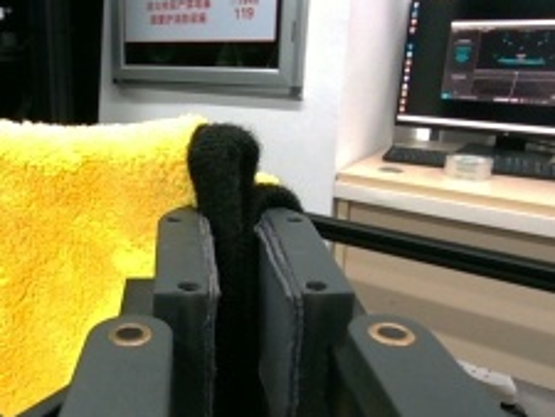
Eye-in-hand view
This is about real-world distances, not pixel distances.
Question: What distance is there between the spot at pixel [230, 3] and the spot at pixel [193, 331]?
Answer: 142.6 cm.

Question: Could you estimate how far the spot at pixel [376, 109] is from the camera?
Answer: 155.7 cm.

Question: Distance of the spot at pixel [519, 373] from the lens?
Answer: 132.1 cm.

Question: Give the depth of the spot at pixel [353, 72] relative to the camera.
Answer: 136.5 cm.

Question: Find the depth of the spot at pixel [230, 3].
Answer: 138.6 cm.

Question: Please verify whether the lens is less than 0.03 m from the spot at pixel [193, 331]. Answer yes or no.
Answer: No.

